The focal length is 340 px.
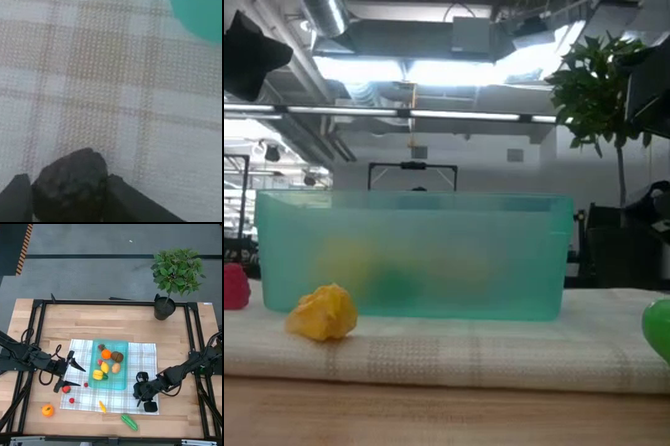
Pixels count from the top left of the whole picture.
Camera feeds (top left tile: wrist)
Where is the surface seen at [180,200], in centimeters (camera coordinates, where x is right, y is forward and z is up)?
(2.1, 11.2, -2.8)

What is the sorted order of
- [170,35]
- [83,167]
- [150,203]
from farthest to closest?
[170,35] > [83,167] > [150,203]

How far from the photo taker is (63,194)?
0.10 m

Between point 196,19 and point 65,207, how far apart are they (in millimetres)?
80

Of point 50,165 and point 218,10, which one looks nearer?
point 50,165

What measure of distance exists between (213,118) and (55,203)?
0.06 meters

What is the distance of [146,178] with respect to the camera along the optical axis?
4.46 inches

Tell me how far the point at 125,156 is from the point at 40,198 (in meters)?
0.03

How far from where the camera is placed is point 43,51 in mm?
123

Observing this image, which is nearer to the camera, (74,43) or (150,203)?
(150,203)

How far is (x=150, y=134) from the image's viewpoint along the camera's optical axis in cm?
11.8

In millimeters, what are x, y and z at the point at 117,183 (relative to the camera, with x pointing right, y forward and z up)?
(1, 97, -20)

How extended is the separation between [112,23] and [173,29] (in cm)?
2.1

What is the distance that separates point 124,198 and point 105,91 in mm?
45

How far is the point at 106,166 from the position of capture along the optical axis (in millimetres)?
111

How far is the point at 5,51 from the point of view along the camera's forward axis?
122 mm

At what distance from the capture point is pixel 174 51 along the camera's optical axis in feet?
0.42

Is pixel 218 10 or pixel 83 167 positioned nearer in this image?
pixel 83 167

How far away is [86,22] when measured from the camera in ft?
0.42

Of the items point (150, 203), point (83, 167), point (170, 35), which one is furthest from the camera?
point (170, 35)

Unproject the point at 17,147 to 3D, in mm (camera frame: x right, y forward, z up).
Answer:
(-32, 112, -12)

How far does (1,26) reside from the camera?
0.12m

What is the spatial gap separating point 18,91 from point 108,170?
0.04 meters
